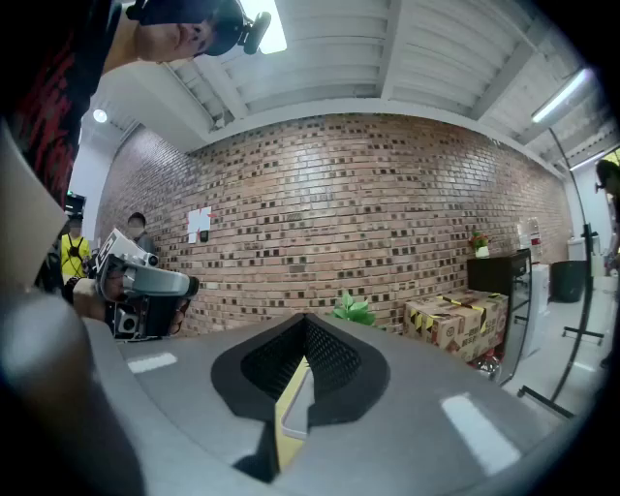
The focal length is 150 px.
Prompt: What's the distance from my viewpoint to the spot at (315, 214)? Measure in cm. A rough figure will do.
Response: About 104 cm from the camera.

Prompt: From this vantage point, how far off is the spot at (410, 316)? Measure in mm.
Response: About 752 mm from the camera.

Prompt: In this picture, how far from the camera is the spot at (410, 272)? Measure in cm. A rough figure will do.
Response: The depth is 88 cm.

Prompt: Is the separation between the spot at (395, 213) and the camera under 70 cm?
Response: No.

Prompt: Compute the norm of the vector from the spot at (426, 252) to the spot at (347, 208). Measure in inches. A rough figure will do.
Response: Close to 26 in.

